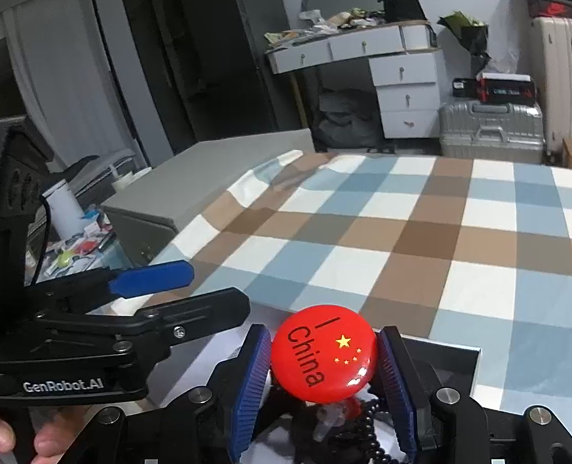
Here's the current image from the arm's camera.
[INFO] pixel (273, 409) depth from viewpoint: 7 inches
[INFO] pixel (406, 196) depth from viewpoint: 16 inches
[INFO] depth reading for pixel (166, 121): 104 inches
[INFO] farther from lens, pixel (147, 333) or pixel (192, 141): pixel (192, 141)
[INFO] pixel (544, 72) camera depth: 37 inches
